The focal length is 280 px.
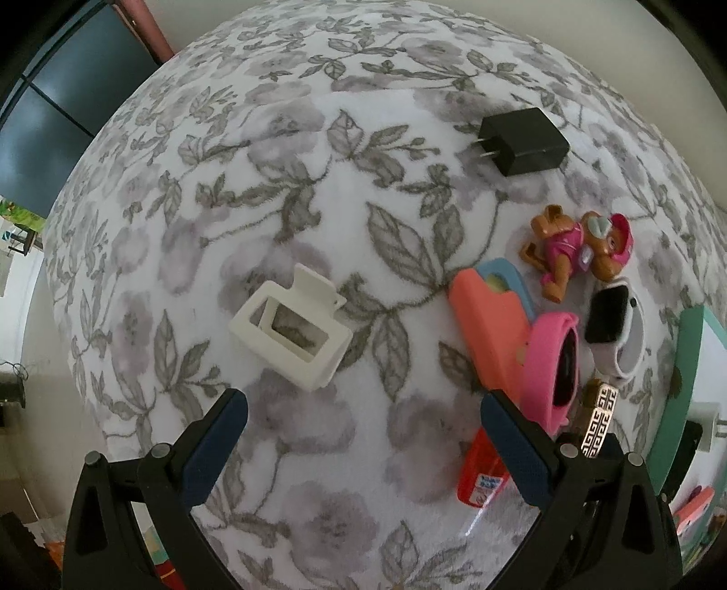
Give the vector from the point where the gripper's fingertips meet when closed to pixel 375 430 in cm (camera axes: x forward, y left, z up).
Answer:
(0.5, -0.7, -2.7)

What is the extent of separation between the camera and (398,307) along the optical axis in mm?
145

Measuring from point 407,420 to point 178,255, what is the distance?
0.186m

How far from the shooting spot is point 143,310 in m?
0.164

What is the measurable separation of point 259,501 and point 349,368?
0.104m

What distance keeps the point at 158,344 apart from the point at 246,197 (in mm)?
120

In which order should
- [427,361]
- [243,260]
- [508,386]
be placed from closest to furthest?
[508,386]
[427,361]
[243,260]

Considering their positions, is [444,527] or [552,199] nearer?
[444,527]

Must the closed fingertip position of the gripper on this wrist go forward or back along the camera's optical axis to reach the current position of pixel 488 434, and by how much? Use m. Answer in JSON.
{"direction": "back", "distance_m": 0.034}

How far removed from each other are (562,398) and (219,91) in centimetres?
39.8

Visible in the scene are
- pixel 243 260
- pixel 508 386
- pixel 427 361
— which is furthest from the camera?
pixel 243 260

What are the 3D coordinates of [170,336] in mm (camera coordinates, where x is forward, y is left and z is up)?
(157, 130, -16)

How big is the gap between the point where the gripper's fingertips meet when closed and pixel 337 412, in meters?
0.023

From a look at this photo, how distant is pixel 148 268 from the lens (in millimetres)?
169

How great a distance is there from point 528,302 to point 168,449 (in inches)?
6.32

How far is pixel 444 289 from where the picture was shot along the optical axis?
0.472 ft

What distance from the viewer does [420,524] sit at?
123mm

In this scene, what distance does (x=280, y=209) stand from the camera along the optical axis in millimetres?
162

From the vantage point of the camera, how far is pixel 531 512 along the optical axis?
0.115 meters

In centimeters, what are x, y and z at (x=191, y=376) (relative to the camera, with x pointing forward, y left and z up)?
(15.1, 10.9, -4.1)

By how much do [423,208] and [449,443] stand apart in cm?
13.2

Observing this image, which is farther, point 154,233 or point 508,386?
point 154,233

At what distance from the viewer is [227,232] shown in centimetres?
16.4

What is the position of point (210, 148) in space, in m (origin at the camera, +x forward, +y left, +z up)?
(0.182, 0.130, 0.140)

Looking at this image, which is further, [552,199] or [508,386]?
[552,199]

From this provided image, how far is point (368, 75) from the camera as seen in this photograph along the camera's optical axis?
0.181 metres

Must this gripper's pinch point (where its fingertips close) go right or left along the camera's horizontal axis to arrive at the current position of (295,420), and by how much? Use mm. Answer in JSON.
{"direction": "left", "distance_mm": 36}
